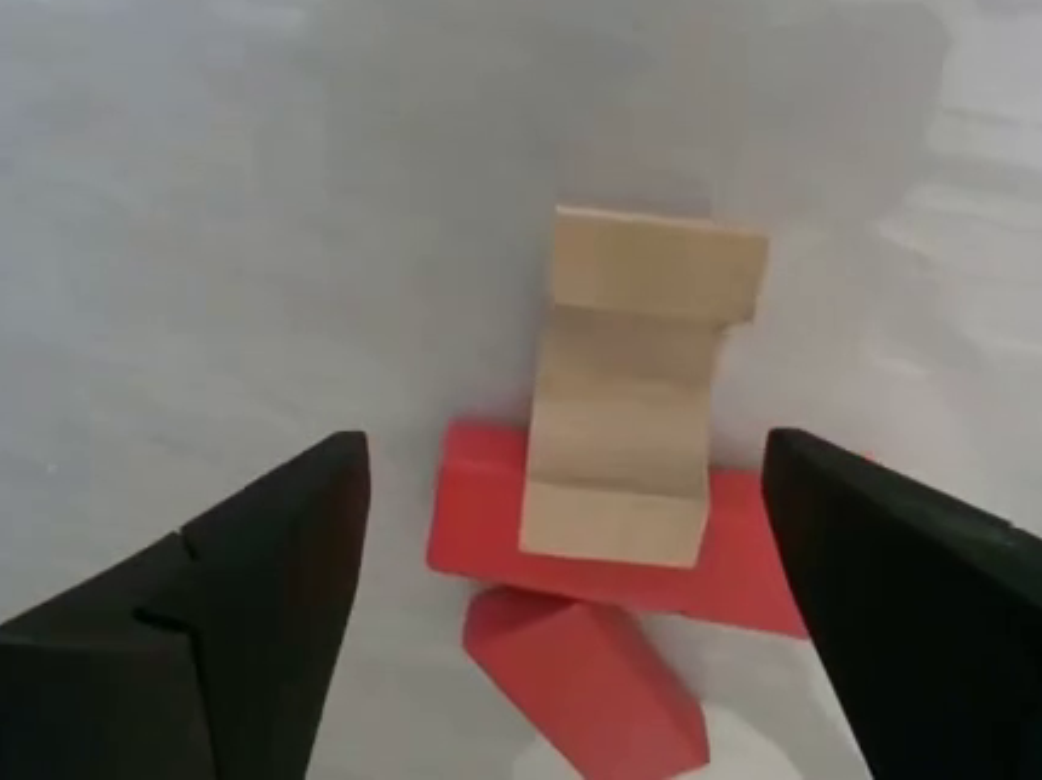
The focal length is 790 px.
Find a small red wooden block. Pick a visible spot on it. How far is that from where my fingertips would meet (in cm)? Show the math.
Where the fingertips would meet: pixel (585, 474), depth ≈ 10.9 cm
Small red wooden block: pixel (560, 650), depth ≈ 17.0 cm
Forward = object depth - fingertip depth = 17.0 - 10.9 = 6.1 cm
Right of the fingertips ≈ 0.1 cm
Down from the fingertips ≈ 4.9 cm
Total distance = sqrt(forward^2 + right^2 + down^2) = sqrt(6.1^2 + 0.1^2 + 4.9^2) = 7.8 cm
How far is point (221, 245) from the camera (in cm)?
14.8
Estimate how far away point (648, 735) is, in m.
0.180
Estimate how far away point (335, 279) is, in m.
0.150
